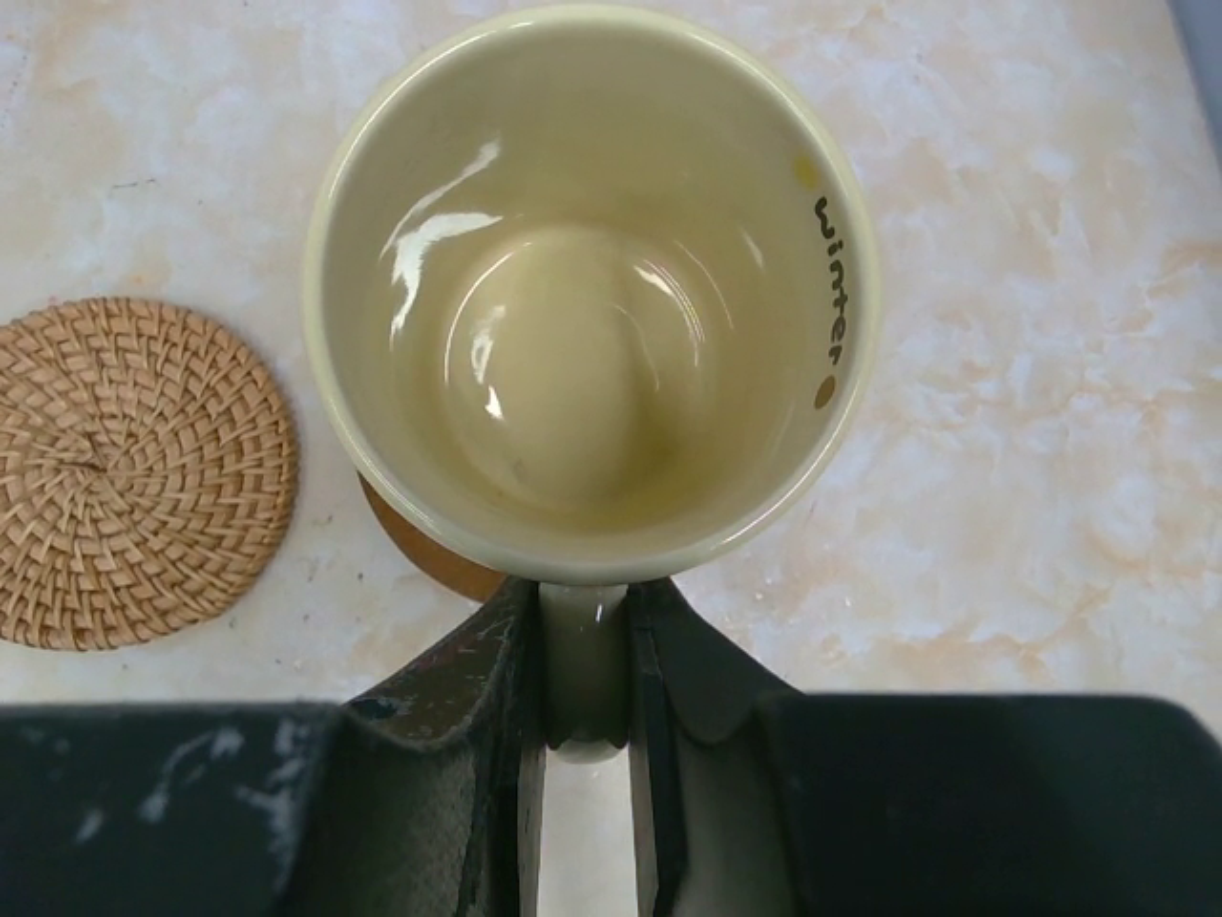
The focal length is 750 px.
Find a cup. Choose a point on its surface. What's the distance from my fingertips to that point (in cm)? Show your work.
Where the fingertips would meet: at (592, 566), depth ≈ 14.9 cm
Cup: at (592, 262), depth ≈ 13.8 cm
Ahead = object depth - fingertip depth = 13.8 - 14.9 = -1.1 cm
Right of the fingertips ≈ 0.0 cm
Down from the fingertips ≈ -5.7 cm
Straight-line distance = √(ahead² + right² + down²) = √((-1.1)² + 0.0² + (-5.7)²) = 5.8 cm
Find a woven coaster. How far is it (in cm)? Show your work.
Position in the image: (149, 447)
Edge pixels: (147, 302), (147, 639)
Apparent span = 639 - 302 = 337 px
Real span ≈ 9.2 cm
Distance from the camera = focal length · real span / apparent span = 750 · 9.2 / 337 = 20.5 cm
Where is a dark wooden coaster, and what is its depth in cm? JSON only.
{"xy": [443, 568], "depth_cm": 20.7}
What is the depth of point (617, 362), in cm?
13.8
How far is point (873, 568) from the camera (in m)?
0.226
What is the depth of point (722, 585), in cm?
22.0
